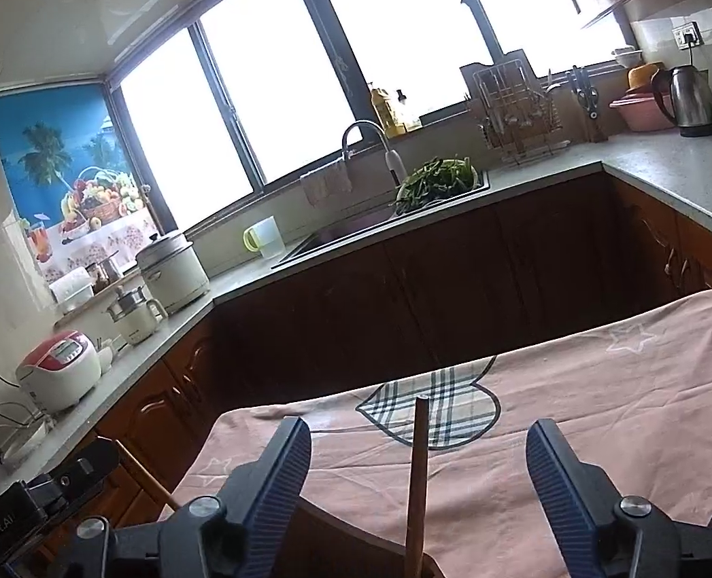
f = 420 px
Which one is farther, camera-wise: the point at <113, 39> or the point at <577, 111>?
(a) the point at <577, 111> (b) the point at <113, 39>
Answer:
b
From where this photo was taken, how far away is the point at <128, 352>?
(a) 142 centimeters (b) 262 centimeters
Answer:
a
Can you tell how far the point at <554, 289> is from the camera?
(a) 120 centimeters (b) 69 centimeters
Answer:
a
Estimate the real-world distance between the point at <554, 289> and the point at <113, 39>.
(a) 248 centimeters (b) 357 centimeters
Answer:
a
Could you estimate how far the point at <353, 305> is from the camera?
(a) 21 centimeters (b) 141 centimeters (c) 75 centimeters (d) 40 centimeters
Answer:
b
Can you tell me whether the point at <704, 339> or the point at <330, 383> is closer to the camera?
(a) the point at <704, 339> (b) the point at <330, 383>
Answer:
a
